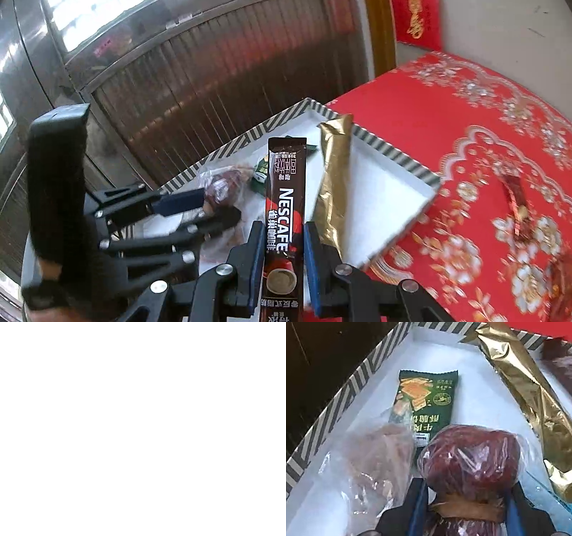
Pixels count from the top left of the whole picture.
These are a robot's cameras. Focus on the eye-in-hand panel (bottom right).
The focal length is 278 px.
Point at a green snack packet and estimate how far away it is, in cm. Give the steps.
Location: (426, 399)
Edges: (394, 402), (451, 411)
Apparent size = √((451 − 394)² + (411 − 402)²) = 58 px
Real size ≈ 4.7 cm
Depth = focal length × real size / apparent size = 278 × 4.7 / 58 = 22.5 cm
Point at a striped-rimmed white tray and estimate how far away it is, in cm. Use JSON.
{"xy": [322, 426], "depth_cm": 17.9}
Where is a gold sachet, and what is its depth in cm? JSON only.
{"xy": [538, 408], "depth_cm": 18.8}
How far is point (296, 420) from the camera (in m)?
0.421
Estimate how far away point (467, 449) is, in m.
0.108
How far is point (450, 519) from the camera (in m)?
0.105
